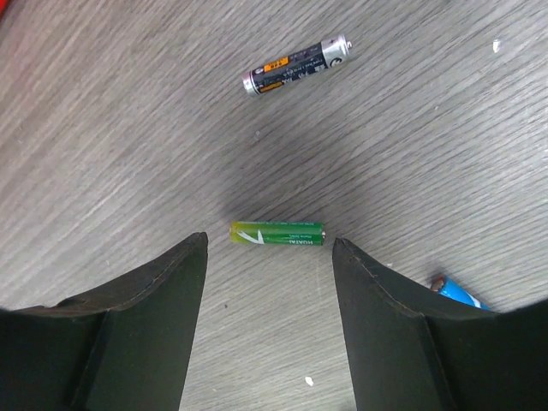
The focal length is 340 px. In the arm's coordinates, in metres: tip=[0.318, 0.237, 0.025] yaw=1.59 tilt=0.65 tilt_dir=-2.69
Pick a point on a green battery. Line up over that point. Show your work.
Green battery: pixel (244, 231)
Going straight down, the gripper lands at: (269, 244)
Gap right in the picture: about -0.013 m
Gap up in the picture: about 0.004 m
Picture right, in the arm's axes = (cos(yaw), sin(yaw)) = (cos(1.59), sin(1.59)) = (-0.019, 1.000)
Picture up, in the arm's axes = (-sin(yaw), cos(yaw)) = (-1.000, -0.019)
Move = gap right * picture right + gap up * picture up = -0.013 * (-0.019, 1.000) + 0.004 * (-1.000, -0.019) = (-0.004, -0.013) m
New position = tip + move = (0.318, 0.237) + (-0.004, -0.013) = (0.314, 0.224) m
Length of the move = sqrt((-0.004)^2 + (-0.013)^2) = 0.014 m
Lined up before moving (within 0.02 m)? 0.014 < 0.02, so yes
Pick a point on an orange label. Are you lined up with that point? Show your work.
Orange label: pixel (282, 62)
Going straight down, the gripper lands at: (269, 244)
Gap right in the picture: about 0.005 m
Gap up in the picture: about 0.076 m
Picture right, in the arm's axes = (cos(yaw), sin(yaw)) = (cos(1.59), sin(1.59)) = (-0.019, 1.000)
Picture up, in the arm's axes = (-sin(yaw), cos(yaw)) = (-1.000, -0.019)
Move = gap right * picture right + gap up * picture up = 0.005 * (-0.019, 1.000) + 0.076 * (-1.000, -0.019) = (-0.076, 0.004) m
New position = tip + move = (0.318, 0.237) + (-0.076, 0.004) = (0.242, 0.241) m
Length of the move = sqrt((-0.076)^2 + 0.004^2) = 0.076 m
Lined up (within 0.02 m)? 0.076 >= 0.02, so no
